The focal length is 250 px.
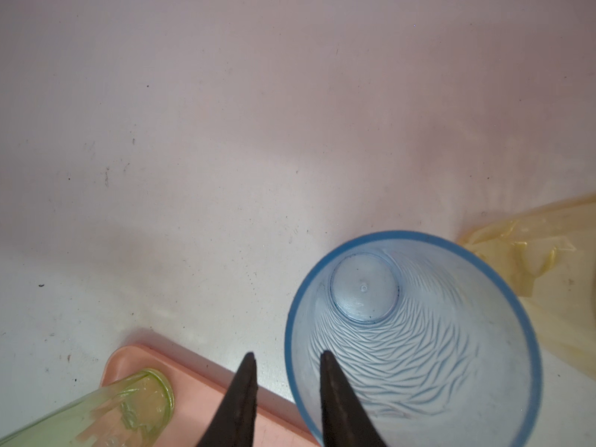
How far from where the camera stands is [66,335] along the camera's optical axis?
0.901 feet

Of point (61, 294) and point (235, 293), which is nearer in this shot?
point (235, 293)

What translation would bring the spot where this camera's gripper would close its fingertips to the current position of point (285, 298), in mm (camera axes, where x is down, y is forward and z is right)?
(16, 141, -6)

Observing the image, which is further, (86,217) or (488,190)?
(86,217)

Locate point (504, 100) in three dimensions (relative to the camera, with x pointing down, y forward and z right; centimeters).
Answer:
(-9.5, 21.6, 16.9)

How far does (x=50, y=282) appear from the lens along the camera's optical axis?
11.11 inches

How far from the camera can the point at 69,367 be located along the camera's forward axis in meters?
0.27

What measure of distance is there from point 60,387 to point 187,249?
220 mm

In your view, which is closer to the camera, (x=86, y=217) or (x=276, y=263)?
(x=276, y=263)

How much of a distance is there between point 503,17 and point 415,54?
0.07 metres

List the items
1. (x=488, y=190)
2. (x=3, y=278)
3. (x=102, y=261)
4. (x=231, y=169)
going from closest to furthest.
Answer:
(x=488, y=190)
(x=231, y=169)
(x=102, y=261)
(x=3, y=278)

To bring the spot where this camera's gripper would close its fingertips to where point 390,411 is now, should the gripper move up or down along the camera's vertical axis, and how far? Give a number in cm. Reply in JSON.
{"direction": "down", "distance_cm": 3.2}

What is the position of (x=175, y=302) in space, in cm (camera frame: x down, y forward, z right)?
(7.7, 25.4, -12.8)

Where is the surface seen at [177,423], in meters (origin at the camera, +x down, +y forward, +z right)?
(0.187, 0.243, -0.121)

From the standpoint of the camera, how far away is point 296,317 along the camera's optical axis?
0.10 metres

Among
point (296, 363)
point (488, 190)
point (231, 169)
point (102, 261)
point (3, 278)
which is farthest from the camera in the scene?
point (3, 278)

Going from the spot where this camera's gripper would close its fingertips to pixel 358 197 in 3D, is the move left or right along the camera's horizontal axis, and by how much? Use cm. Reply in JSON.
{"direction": "right", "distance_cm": 6.0}

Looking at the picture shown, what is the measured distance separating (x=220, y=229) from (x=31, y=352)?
28.1cm

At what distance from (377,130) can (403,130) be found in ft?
0.07

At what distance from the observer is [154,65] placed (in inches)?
10.85

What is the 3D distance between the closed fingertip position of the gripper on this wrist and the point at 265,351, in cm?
15.7

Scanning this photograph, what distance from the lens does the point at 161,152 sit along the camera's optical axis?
0.874ft

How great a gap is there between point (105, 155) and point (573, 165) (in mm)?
443

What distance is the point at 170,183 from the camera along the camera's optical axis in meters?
0.26

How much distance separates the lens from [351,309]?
0.23 metres

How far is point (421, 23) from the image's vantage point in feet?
0.76

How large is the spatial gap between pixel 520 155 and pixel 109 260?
40.5 centimetres
